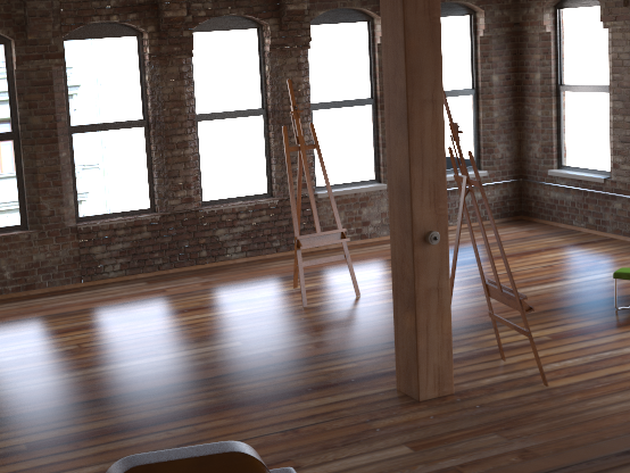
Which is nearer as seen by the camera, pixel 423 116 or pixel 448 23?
pixel 423 116

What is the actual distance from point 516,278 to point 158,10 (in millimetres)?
4678

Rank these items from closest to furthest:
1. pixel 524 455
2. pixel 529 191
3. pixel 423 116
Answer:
pixel 524 455 < pixel 423 116 < pixel 529 191

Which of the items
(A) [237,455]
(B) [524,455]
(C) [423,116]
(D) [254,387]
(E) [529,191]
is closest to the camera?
(A) [237,455]

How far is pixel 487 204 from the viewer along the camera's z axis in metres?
7.10

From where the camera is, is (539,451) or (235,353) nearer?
(539,451)

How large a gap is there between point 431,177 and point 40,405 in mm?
3259

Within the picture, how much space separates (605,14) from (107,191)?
5.94 meters

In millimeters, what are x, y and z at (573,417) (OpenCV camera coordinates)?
(1653, 1161, 6788)

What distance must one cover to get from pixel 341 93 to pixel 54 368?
18.1ft

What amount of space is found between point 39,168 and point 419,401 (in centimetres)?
523

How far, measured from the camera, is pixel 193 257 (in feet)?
37.4

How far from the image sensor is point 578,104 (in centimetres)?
1251

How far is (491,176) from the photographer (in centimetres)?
1319

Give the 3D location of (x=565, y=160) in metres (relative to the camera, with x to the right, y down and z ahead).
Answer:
(3.09, -0.95, 12.87)

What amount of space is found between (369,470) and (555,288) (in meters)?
4.46

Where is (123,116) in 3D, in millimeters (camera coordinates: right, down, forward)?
(-2117, -1326, 10961)

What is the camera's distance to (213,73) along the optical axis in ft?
37.3

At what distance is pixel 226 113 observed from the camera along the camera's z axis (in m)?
11.5

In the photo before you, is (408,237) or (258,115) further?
(258,115)

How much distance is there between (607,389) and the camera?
7.27m

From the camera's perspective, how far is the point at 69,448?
6.51 m

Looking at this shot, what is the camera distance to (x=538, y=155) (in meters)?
13.0
